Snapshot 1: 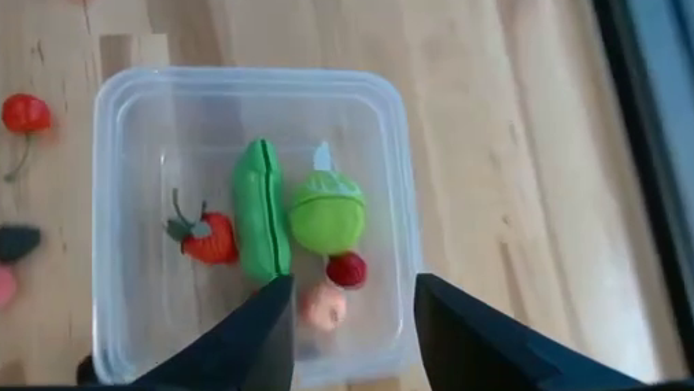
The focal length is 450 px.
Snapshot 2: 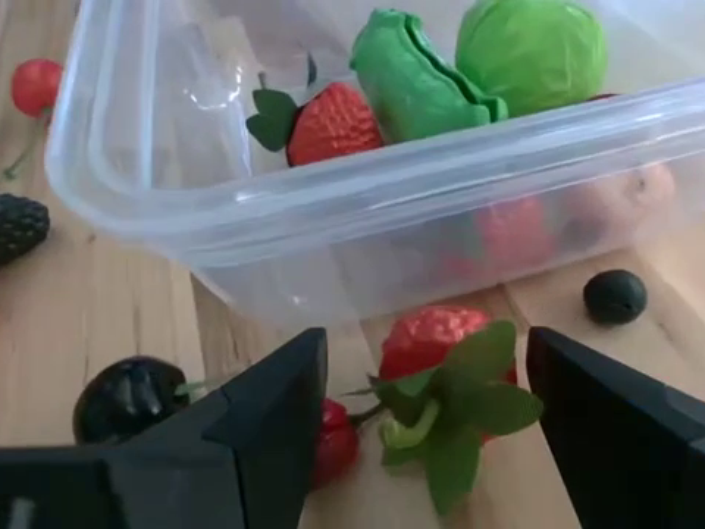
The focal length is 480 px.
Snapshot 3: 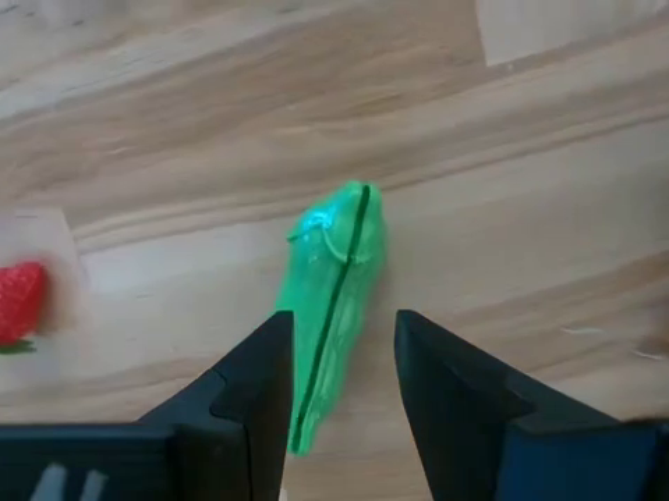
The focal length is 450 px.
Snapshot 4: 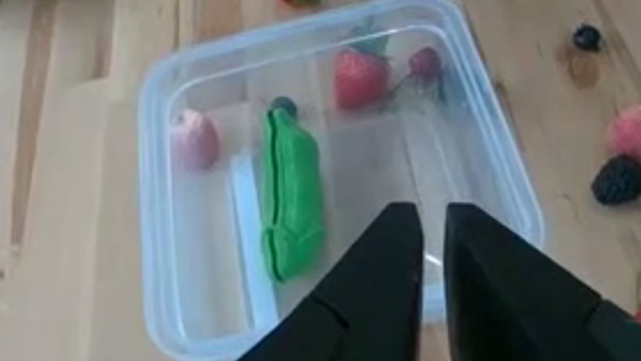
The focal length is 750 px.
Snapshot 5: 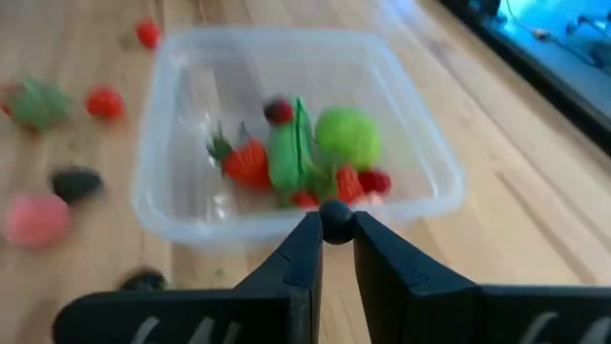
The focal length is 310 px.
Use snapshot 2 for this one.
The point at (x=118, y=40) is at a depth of four inches.
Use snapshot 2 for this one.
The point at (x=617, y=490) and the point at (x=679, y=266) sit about four inches from each other.
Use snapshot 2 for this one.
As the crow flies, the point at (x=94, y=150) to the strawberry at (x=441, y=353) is three inches.
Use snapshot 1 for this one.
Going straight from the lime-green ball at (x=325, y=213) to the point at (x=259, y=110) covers four inches.
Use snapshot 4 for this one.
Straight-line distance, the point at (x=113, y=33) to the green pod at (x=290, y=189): eight inches.
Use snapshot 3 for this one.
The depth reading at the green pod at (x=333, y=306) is six inches.
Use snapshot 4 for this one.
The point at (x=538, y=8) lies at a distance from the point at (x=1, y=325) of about fourteen inches.
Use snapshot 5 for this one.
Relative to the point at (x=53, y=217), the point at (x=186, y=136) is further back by two inches.
